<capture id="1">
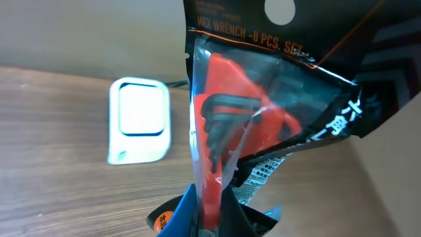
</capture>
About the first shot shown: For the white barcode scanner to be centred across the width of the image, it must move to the right.
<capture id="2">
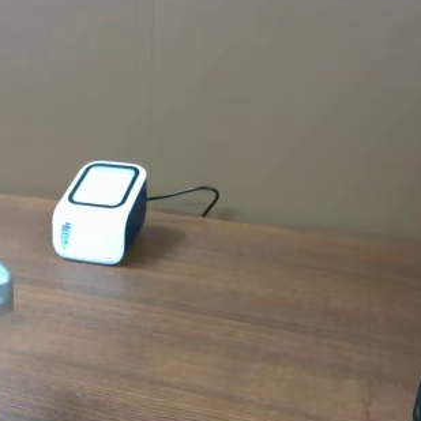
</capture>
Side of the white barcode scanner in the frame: left.
